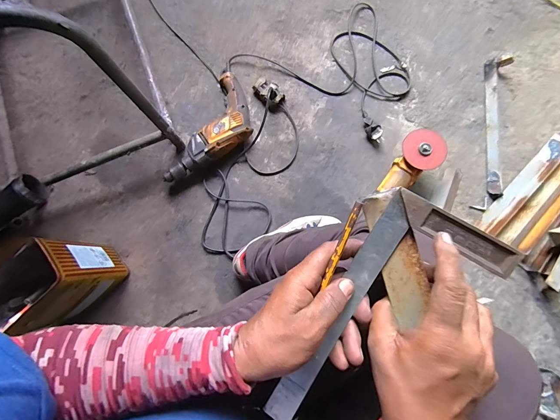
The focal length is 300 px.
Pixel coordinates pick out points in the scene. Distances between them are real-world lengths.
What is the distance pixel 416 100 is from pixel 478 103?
174 millimetres

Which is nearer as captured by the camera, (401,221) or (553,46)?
(401,221)

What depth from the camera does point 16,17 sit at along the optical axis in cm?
34.4

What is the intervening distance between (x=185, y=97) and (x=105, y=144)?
0.280m

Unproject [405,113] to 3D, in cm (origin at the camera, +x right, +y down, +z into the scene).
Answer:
(35.4, -27.6, 83.3)

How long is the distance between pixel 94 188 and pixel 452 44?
3.708 feet

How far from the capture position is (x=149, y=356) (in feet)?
0.874

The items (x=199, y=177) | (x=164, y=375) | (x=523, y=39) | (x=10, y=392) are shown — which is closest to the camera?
(x=10, y=392)

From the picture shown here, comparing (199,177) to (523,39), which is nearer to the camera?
(199,177)

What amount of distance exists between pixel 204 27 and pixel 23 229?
2.519 feet

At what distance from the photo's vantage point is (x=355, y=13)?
0.874 m

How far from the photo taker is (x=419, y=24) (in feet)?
2.921

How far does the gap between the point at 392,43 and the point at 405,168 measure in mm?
422

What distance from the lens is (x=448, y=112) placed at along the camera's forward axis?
2.743 ft

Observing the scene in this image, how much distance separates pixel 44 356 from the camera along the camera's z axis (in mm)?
256

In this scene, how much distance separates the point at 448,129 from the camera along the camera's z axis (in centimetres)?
82.7

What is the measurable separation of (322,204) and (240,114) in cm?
32.8

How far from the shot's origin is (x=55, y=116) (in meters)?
0.872

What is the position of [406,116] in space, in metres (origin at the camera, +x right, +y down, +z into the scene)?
(0.356, -0.267, 0.832)

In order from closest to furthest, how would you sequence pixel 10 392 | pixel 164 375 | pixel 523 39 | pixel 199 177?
pixel 10 392, pixel 164 375, pixel 199 177, pixel 523 39

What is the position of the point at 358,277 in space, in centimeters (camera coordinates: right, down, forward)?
(7.4, 6.4, 28.9)

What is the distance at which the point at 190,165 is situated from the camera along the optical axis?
0.761 m

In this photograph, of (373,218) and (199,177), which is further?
(199,177)
